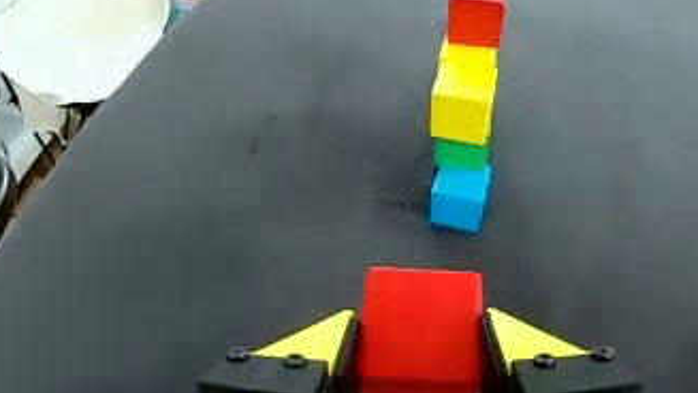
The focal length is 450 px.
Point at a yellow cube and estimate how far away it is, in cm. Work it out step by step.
Pixel: (466, 88)
Endpoints: (457, 139), (467, 65)
Span in the image = √((467 − 457)² + (139 − 65)²) = 75 px
Physical span ≈ 4.0 cm
Depth = focal length × physical span / span in the image = 450 × 4.0 / 75 = 24.0 cm
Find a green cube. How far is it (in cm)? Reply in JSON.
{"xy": [466, 156], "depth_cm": 25.7}
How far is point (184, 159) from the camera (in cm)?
30.7
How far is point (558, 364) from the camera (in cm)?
7.7
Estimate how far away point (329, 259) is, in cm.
25.6
